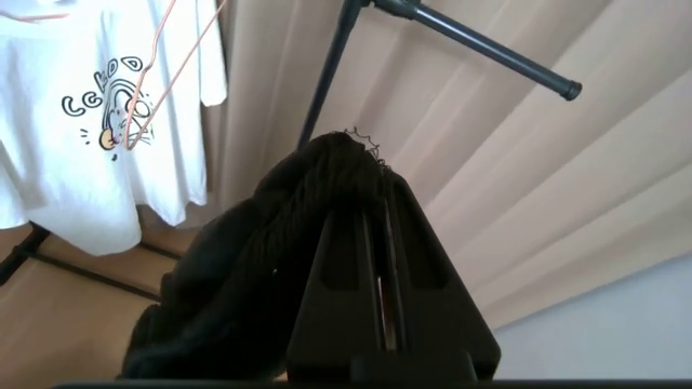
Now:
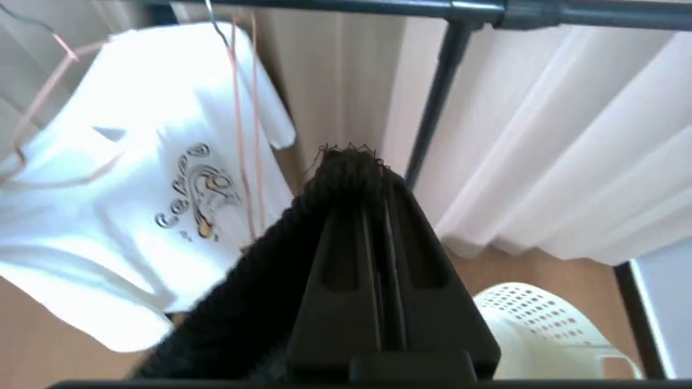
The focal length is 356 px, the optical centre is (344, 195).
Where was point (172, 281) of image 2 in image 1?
[50, 178]
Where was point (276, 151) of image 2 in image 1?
[203, 107]
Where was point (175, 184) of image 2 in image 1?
[97, 75]
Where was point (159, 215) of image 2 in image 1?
[68, 98]
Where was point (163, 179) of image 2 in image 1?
[88, 66]
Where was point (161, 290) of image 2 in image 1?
[32, 180]
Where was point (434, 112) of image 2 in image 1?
[330, 73]
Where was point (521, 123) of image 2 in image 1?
[411, 156]
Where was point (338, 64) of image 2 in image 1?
[283, 54]
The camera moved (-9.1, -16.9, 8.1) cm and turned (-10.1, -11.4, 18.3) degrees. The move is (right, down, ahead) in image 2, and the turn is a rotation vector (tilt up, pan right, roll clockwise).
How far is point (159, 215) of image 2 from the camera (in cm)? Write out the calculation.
Match in image 1: (68, 98)
Lens distortion: small
Without the rotation = (68, 98) rotated by (10.1, 11.4, -18.3) degrees = (135, 120)
Disparity in y = 120 - 215 = -95 px
Pixels from centre = 120 - 195 = -75 px
Depth = (focal length * move down - pixels from centre * move ahead) / disparity = (356 * (-16.9) - (-75) * 8.1) / (-95) = (-6016.4 - (-607.5)) / (-95) = -5408.9 / (-95) = 56.9 cm
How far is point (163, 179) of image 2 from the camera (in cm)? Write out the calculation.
Match in image 1: (88, 66)
Lens distortion: small
Without the rotation = (88, 66) rotated by (10.1, 11.4, -18.3) degrees = (138, 85)
Disparity in y = 85 - 179 = -94 px
Pixels from centre = 85 - 195 = -110 px
Depth = (focal length * move down - pixels from centre * move ahead) / disparity = (356 * (-16.9) - (-110) * 8.1) / (-94) = (-6016.4 - (-891)) / (-94) = -5125.4 / (-94) = 54.5 cm
